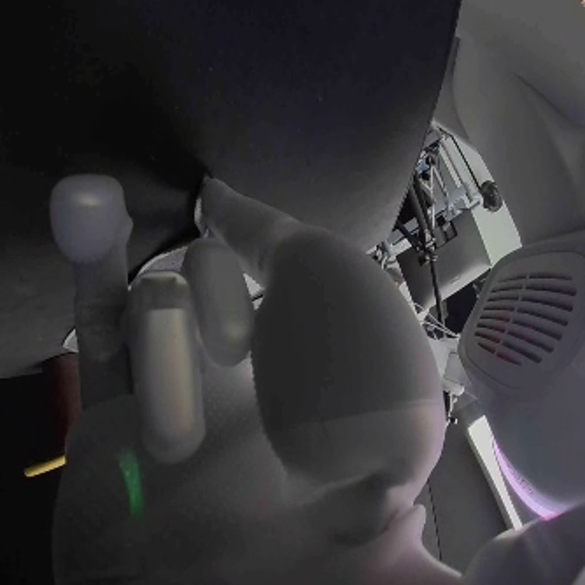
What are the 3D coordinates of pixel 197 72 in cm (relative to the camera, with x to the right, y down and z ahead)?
(-2.8, -5.4, 5.5)

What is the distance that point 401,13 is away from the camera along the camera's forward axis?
0.204 ft

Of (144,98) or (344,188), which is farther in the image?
(344,188)

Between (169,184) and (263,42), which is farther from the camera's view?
(169,184)

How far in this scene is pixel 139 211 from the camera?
9.5cm

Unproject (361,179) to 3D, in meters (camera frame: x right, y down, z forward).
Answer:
(0.063, -0.078, 0.197)

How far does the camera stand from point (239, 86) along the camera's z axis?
0.223ft

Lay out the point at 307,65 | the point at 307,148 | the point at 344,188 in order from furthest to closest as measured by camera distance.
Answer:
the point at 344,188, the point at 307,148, the point at 307,65

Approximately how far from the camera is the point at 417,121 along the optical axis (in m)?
0.147

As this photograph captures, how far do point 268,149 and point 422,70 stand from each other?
9.6cm

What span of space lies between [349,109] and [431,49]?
0.054 m

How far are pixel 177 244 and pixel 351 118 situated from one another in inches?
4.82

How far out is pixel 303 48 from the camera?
0.212 feet

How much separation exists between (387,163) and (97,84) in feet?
0.698

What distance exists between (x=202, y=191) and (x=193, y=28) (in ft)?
0.217

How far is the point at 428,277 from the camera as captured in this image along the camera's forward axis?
1.294 meters

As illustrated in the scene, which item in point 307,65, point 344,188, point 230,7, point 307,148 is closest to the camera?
point 230,7

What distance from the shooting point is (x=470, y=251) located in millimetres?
1212

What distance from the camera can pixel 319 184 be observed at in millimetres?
168

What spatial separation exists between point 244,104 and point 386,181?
0.201m

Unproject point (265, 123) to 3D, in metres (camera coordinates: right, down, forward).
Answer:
(-0.010, -0.058, 0.090)

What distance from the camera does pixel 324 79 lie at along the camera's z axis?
8.2cm

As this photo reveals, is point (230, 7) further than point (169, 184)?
No
